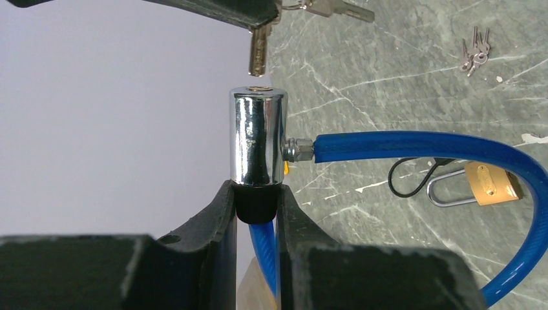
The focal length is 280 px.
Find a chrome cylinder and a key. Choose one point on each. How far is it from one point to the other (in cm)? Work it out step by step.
Chrome cylinder: pixel (257, 103), depth: about 10.8 cm
Key: pixel (480, 57), depth: about 35.8 cm
Offset in the image plane: about 29.5 cm
Depth offset = 35.8 - 10.8 = 25.0 cm
Straight-line distance = sqrt(offset in the image plane^2 + depth offset^2) = sqrt(29.5^2 + 25.0^2) = 38.7 cm
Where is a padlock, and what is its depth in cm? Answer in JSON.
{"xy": [495, 186], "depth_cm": 33.6}
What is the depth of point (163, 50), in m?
0.778
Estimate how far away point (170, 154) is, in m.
0.713
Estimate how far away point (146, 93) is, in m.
0.727
